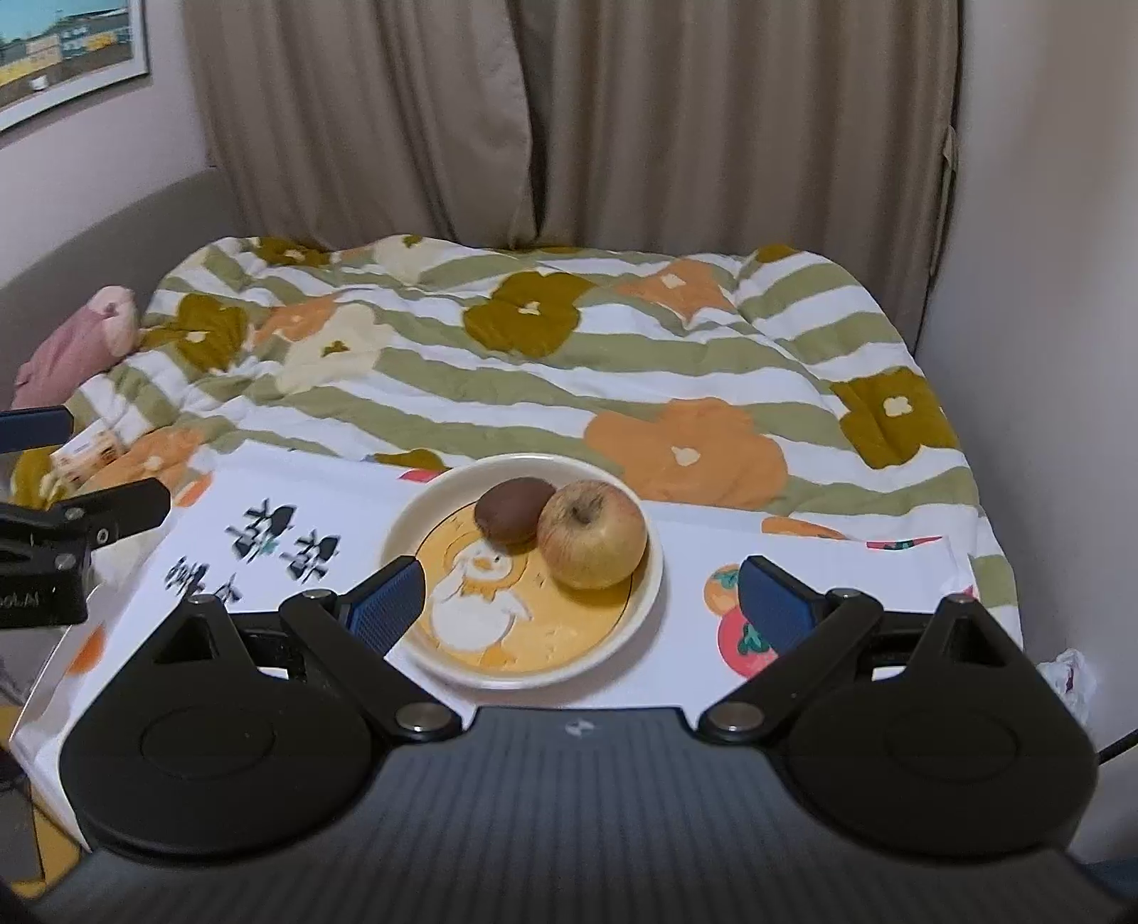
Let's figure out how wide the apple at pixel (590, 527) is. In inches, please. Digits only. 2.7
